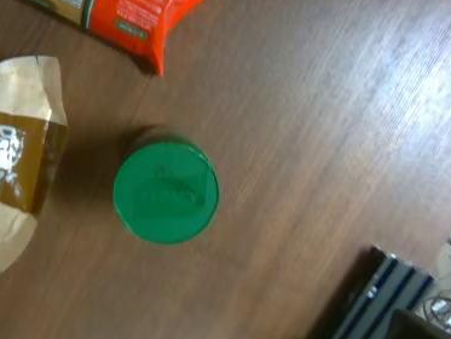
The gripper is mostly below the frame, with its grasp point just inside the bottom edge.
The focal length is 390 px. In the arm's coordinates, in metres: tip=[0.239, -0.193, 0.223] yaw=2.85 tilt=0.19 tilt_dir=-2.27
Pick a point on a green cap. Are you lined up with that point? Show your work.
Green cap: pixel (166, 187)
Going straight down, the gripper lands at: (168, 181)
Error right in the picture: about -0.001 m
Error up in the picture: about -0.003 m
Picture right, in the arm's axes = (cos(yaw), sin(yaw)) = (cos(2.85), sin(2.85)) = (-0.958, 0.287)
Picture up, in the arm's axes = (-sin(yaw), cos(yaw)) = (-0.287, -0.958)
Move = error right * picture right + error up * picture up = -0.001 * (-0.958, 0.287) + (-0.003) * (-0.287, -0.958) = (0.002, 0.003) m
New position = tip + move = (0.239, -0.193) + (0.002, 0.003) = (0.241, -0.190) m
Length of the move = sqrt(0.002^2 + 0.003^2) = 0.004 m
Lined up (within 0.02 m)? 0.004 < 0.02, so yes
